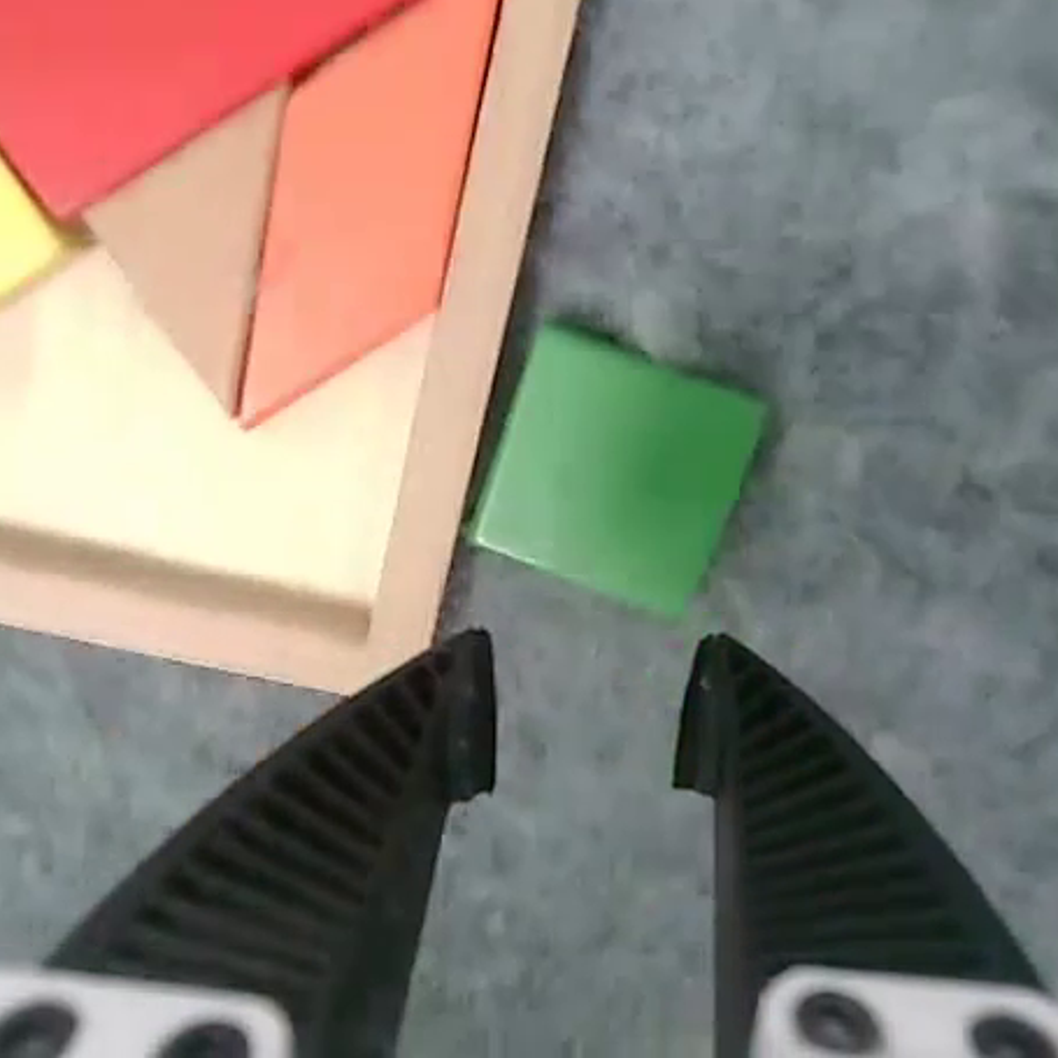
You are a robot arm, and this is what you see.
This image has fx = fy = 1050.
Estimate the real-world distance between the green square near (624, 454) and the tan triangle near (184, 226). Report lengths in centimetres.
6.8cm

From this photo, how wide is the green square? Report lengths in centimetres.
3.5cm

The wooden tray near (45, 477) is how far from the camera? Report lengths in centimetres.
15.8cm

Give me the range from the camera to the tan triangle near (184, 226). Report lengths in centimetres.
14.4cm

